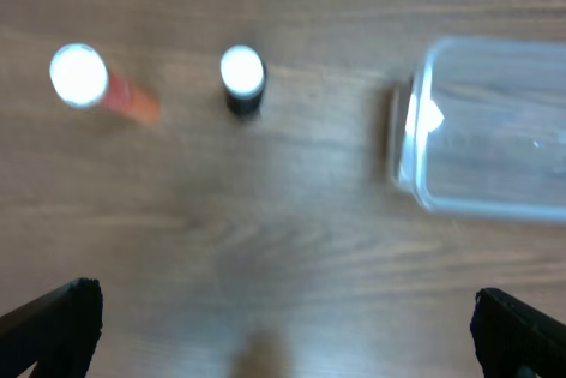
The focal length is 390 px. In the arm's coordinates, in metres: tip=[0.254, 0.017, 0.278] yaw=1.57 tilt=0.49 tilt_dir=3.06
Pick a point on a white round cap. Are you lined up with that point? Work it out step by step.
White round cap: pixel (77, 66)
Where the gripper would land: (272, 208)
Offset right in the picture ~ -0.125 m
Offset up in the picture ~ 0.099 m
Picture right, in the arm's axes = (cos(yaw), sin(yaw)) = (cos(1.57), sin(1.57)) = (0.001, 1.000)
Picture up, in the arm's axes = (-sin(yaw), cos(yaw)) = (-1.000, 0.001)
Move = offset right * picture right + offset up * picture up = -0.125 * (0.001, 1.000) + 0.099 * (-1.000, 0.001) = (-0.099, -0.125) m
Target = tip + move = (0.254, 0.017) + (-0.099, -0.125) = (0.155, -0.108) m
Distance to move = sqrt((-0.099)**2 + (-0.125)**2) = 0.159 m
Lined up (within 0.02 m)? 0.159 >= 0.02, so no
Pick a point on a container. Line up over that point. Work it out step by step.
Container: pixel (530, 119)
Where the gripper would land: (272, 208)
Offset right in the picture ~ 0.260 m
Offset up in the picture ~ 0.090 m
Picture right, in the arm's axes = (cos(yaw), sin(yaw)) = (cos(1.57), sin(1.57)) = (0.001, 1.000)
Picture up, in the arm's axes = (-sin(yaw), cos(yaw)) = (-1.000, 0.001)
Move = offset right * picture right + offset up * picture up = 0.260 * (0.001, 1.000) + 0.090 * (-1.000, 0.001) = (-0.090, 0.260) m
Target = tip + move = (0.254, 0.017) + (-0.090, 0.260) = (0.164, 0.277) m
Distance to move = sqrt((-0.090)**2 + 0.260**2) = 0.275 m
Lined up before the move (within 0.02 m)? 0.275 >= 0.02, so no
